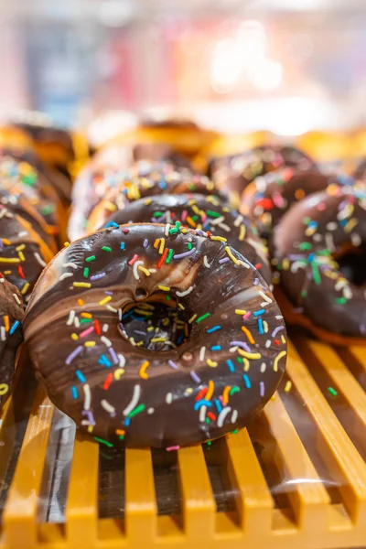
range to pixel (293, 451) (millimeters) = 281
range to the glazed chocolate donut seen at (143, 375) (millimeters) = 268
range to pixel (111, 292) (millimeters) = 276
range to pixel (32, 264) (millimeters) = 306
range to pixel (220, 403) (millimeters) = 269
